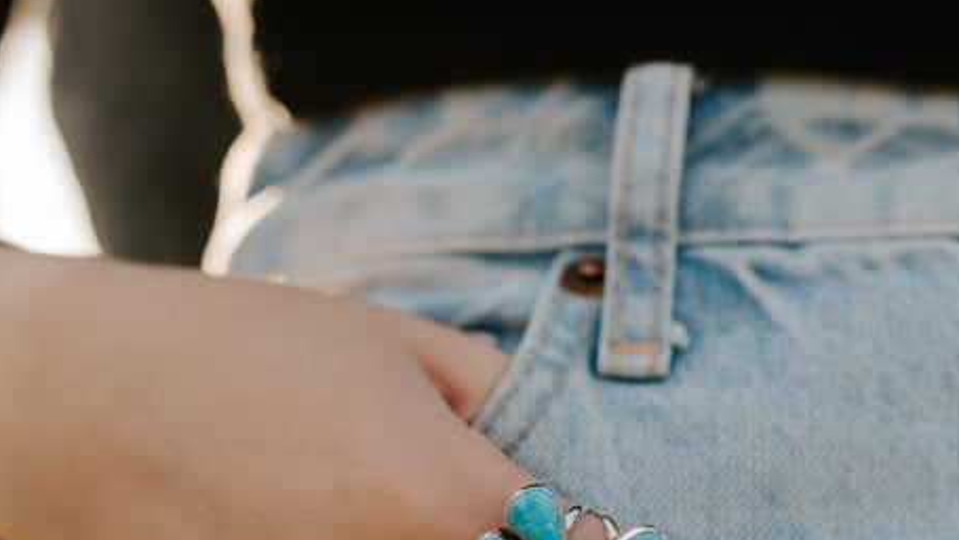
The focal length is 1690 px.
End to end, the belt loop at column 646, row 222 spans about 0.055 m.
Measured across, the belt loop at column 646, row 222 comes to 0.012 m.
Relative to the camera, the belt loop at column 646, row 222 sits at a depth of 0.294 m.
